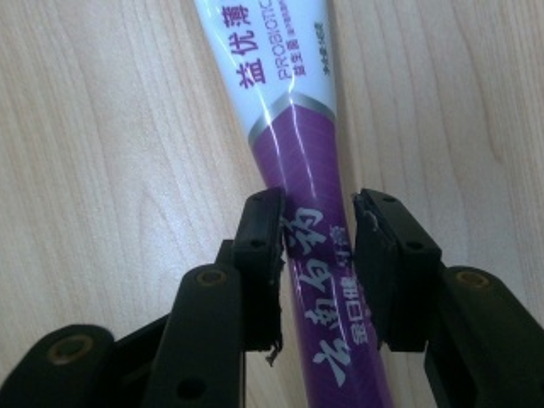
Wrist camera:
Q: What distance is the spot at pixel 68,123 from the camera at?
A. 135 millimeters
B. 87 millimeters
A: A
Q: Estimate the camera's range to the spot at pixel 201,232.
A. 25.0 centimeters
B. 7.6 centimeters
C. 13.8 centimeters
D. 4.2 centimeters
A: C
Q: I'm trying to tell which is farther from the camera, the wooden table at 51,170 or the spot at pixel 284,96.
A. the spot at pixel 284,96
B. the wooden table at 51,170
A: B
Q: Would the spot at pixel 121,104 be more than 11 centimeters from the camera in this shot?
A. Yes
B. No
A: A
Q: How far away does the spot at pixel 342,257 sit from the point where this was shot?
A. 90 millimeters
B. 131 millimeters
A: A
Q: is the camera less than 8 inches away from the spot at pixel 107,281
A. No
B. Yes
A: B
